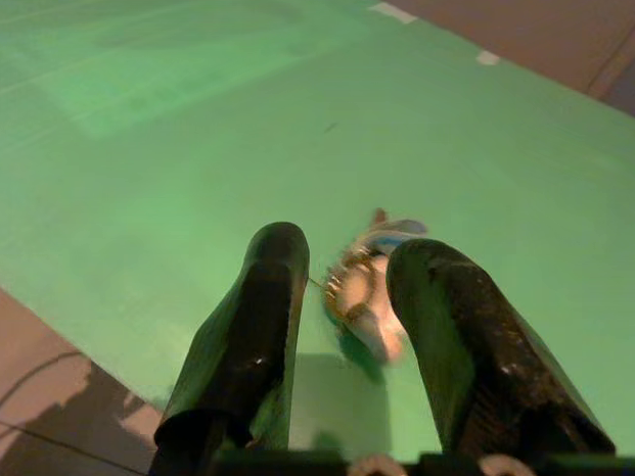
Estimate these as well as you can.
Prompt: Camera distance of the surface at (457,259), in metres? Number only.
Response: 0.080

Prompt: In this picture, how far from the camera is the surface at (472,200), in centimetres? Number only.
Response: 24.9

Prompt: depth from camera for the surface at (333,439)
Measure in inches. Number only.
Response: 5.7

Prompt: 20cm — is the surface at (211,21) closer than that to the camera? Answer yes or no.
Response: no

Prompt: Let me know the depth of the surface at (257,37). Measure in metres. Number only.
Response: 0.335

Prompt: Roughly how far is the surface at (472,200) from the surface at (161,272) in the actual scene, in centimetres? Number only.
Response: 18.0

